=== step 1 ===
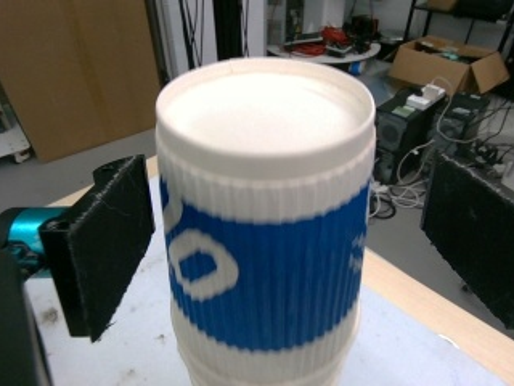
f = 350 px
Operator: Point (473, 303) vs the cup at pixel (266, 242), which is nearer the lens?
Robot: the cup at pixel (266, 242)
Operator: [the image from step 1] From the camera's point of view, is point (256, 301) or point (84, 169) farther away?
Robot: point (84, 169)
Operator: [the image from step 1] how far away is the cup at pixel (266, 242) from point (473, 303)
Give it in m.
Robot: 1.44m
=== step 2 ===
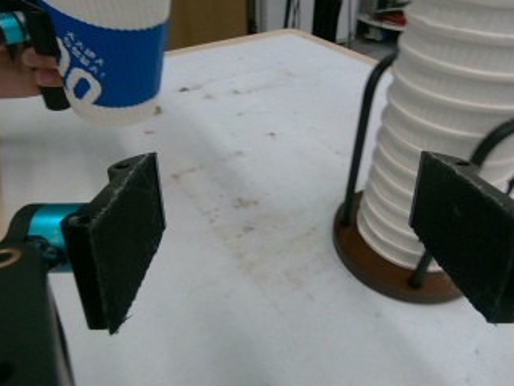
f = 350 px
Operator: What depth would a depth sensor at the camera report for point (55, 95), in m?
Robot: 0.29m
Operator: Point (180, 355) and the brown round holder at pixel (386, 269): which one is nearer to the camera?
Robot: point (180, 355)
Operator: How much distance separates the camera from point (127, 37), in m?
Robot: 0.19m
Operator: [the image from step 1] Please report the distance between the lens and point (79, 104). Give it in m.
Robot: 1.79m
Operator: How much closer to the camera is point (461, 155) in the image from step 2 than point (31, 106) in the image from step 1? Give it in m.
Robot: 1.50m
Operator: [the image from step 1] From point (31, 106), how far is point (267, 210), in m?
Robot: 1.98m
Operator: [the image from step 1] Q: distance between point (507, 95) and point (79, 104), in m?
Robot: 2.70m
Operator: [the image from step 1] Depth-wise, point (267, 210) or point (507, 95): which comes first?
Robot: point (267, 210)
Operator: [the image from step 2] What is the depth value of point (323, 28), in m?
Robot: 1.45m
